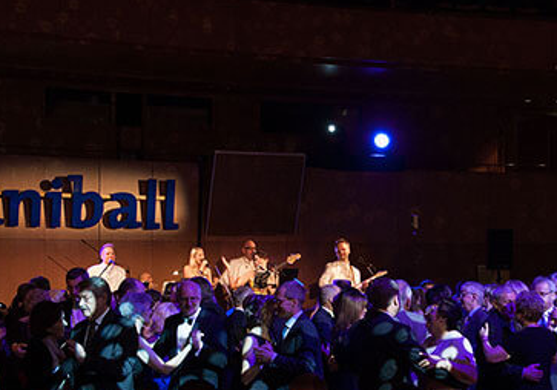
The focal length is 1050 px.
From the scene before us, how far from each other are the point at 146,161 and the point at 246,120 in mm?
2419

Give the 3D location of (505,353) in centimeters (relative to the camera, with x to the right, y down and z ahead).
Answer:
(162, 113, 741)

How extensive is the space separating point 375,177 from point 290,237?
172cm

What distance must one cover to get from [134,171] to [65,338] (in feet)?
25.6

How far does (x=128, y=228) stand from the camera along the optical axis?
51.4 ft

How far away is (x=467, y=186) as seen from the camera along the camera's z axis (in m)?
17.5

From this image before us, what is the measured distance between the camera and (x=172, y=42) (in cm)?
1487

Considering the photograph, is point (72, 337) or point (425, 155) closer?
point (72, 337)

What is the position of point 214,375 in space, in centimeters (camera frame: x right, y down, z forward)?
(-45, 125, 731)

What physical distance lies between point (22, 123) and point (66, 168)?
1441mm

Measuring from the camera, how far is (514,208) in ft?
58.1

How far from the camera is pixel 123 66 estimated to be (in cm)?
1601

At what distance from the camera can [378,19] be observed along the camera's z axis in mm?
15897

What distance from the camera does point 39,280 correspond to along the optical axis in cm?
978

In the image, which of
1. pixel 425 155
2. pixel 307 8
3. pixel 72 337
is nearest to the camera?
pixel 72 337

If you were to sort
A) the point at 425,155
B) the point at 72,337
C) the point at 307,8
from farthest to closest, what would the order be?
1. the point at 425,155
2. the point at 307,8
3. the point at 72,337

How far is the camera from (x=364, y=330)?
6543mm

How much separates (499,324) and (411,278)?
9075mm

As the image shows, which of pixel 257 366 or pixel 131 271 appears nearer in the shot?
pixel 257 366

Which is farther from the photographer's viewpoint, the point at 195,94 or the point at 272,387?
the point at 195,94

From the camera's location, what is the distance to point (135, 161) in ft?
51.9

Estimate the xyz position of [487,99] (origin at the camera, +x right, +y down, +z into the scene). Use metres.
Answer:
(3.73, -1.72, 18.79)

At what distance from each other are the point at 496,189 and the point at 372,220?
2.32 metres
